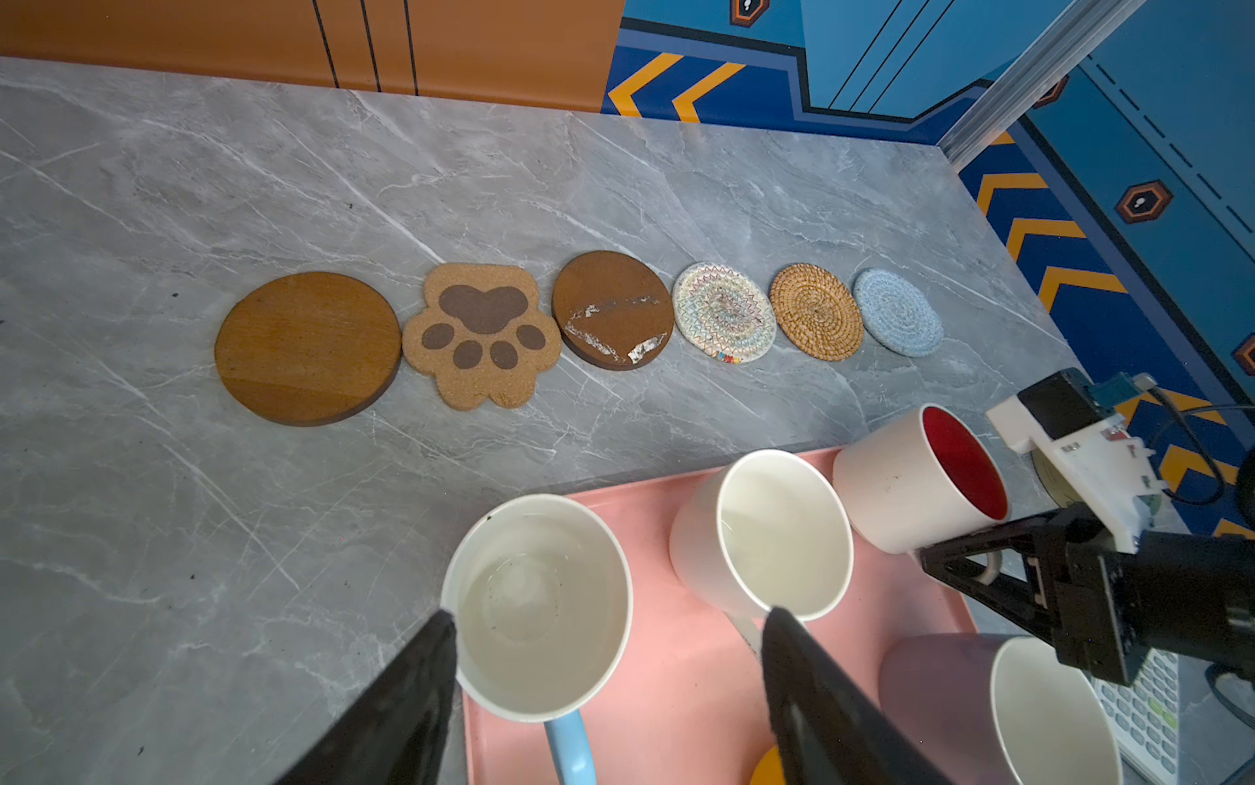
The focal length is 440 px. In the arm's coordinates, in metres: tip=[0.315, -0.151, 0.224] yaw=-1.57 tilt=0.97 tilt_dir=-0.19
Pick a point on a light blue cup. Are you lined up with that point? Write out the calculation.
Light blue cup: at (540, 606)
Where the gripper would land if lowered vertically: (518, 634)
Error right in the image: about 0.012 m
Error up in the image: about 0.014 m
Image right, in the arm's axes = (cos(yaw), sin(yaw)) = (cos(-1.57), sin(-1.57)) = (0.001, -1.000)
Image up, in the arm's axes = (-sin(yaw), cos(yaw)) = (1.000, 0.001)
Move = error right * image right + error up * image up = 0.012 * (0.001, -1.000) + 0.014 * (1.000, 0.001) = (0.014, -0.012) m
New position = tip + move = (0.315, -0.151) + (0.014, -0.012) = (0.329, -0.163) m
Distance to move = sqrt(0.014^2 + (-0.012)^2) = 0.018 m
Lined up (within 0.02 m)? 0.018 < 0.02, so yes
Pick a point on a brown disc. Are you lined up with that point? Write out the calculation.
Brown disc: at (309, 347)
Where the gripper would land if lowered vertically: (518, 634)
Error right in the image: about -0.157 m
Error up in the image: about 0.163 m
Image right, in the arm's axes = (cos(yaw), sin(yaw)) = (cos(-1.57), sin(-1.57)) = (0.001, -1.000)
Image up, in the arm's axes = (-sin(yaw), cos(yaw)) = (1.000, 0.001)
Move = error right * image right + error up * image up = -0.157 * (0.001, -1.000) + 0.163 * (1.000, 0.001) = (0.163, 0.157) m
New position = tip + move = (0.315, -0.151) + (0.163, 0.157) = (0.478, 0.006) m
Distance to move = sqrt(0.163^2 + 0.157^2) = 0.226 m
Lined up (within 0.02 m)? 0.226 >= 0.02, so no
